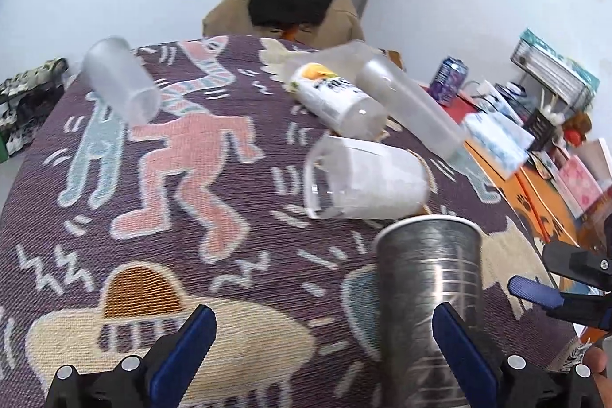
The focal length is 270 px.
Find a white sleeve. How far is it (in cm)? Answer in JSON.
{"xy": [363, 179], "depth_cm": 19.8}
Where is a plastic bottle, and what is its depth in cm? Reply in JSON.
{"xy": [336, 94], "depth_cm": 29.2}
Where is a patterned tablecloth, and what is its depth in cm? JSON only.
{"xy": [234, 234], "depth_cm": 21.4}
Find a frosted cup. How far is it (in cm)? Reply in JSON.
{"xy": [119, 77], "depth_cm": 22.3}
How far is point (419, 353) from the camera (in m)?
0.140
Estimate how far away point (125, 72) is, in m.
0.227
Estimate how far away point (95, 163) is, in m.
0.211
